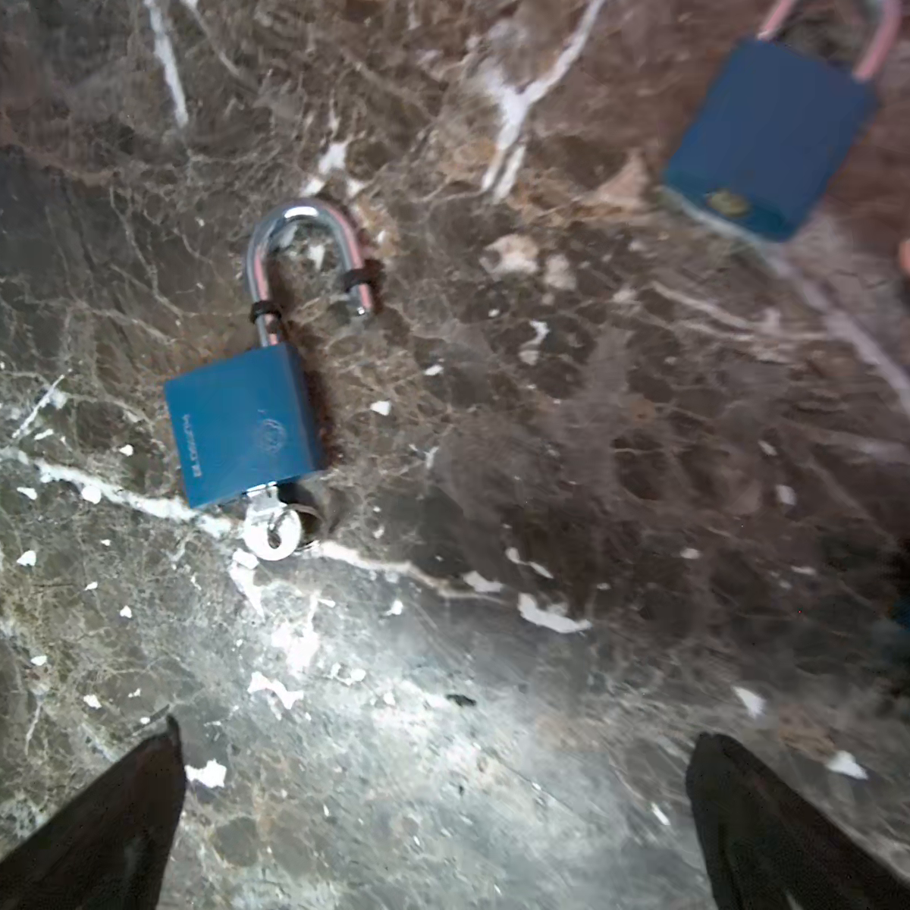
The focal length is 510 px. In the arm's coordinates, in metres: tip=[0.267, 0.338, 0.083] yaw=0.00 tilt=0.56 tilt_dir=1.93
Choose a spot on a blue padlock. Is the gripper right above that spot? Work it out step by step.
Blue padlock: at (785, 115)
Where the gripper would land: (473, 657)
Gap right in the image ≈ 0.083 m
Gap up in the image ≈ 0.135 m
Image right, in the arm's axes = (cos(yaw), sin(yaw)) = (cos(0.00), sin(0.00)) = (1.000, 0.000)
Image up, in the arm's axes = (-sin(yaw), cos(yaw)) = (0.000, 1.000)
Move = gap right × image right + gap up × image up = 0.083 × (1.000, 0.000) + 0.135 × (0.000, 1.000) = (0.083, 0.135) m
Target = tip + move = (0.267, 0.338) + (0.083, 0.135) = (0.350, 0.473) m
Distance to move = √(0.083² + 0.135²) = 0.158 m
Lined up (within 0.02 m)? 0.158 ≥ 0.02, so no
